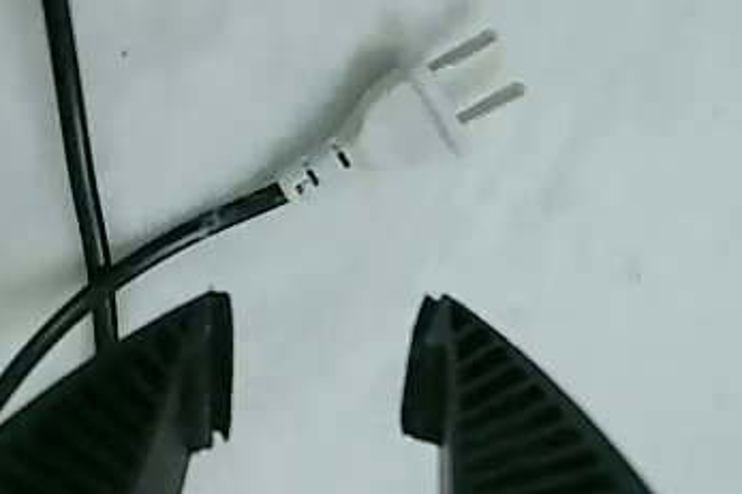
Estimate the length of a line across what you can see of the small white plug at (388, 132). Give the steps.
True size: about 5.0 cm
Opposite edges: (282, 189), (490, 79)
Apparent size = sqrt((490 - 282)^2 + (189 - 79)^2) = 235 px
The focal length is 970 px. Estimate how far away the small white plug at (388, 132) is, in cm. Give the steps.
Depth = focal length * true size / apparent size = 970 * 5.0 / 235 = 20.6 cm
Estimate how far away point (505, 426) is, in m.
0.10
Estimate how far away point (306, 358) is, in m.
0.22
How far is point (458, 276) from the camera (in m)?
0.22
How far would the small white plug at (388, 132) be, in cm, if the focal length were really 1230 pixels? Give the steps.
Depth = focal length * true size / apparent size = 1230 * 5.0 / 235 = 26.2 cm
